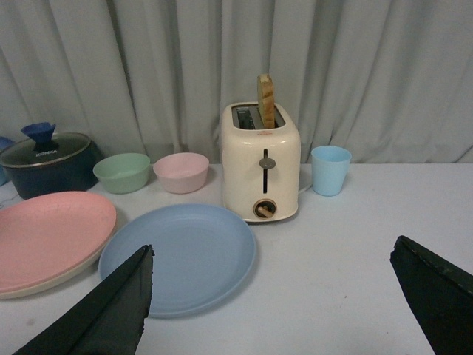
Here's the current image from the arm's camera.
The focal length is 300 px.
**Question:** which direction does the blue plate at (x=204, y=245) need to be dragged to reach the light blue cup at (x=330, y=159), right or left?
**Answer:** right

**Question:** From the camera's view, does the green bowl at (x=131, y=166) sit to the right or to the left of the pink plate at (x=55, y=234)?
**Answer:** right

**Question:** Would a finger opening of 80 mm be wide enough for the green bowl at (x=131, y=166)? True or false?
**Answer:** False

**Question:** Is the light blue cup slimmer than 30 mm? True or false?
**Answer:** False

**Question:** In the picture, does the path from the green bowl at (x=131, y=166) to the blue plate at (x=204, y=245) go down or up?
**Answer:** down

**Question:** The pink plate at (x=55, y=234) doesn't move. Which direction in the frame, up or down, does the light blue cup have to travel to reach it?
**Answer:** down

